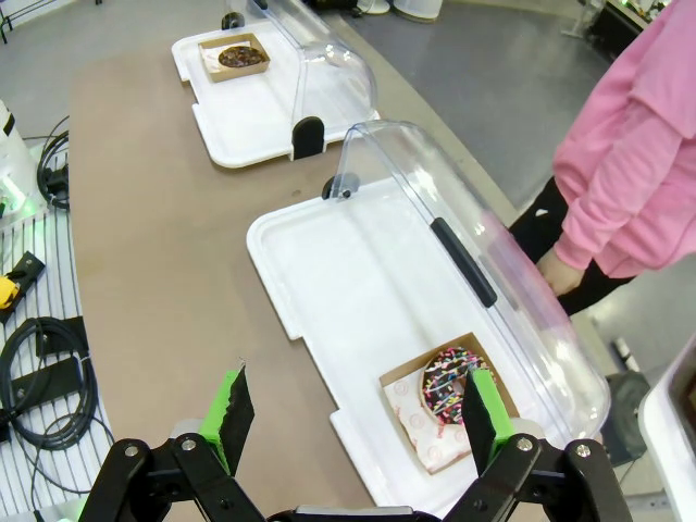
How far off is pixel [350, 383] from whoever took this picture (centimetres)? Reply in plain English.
The camera sees pixel [350, 383] at a depth of 45.8 cm.

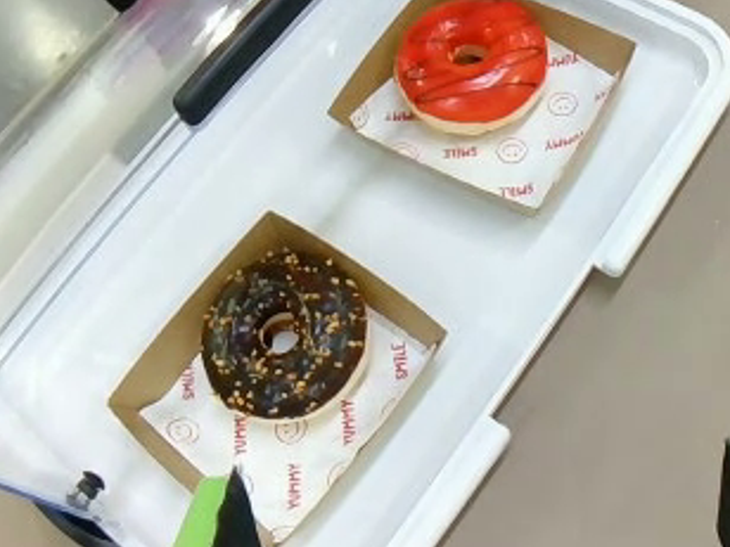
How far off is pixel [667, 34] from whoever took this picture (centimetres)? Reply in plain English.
The camera sees pixel [667, 34] at a depth of 49.3 cm.

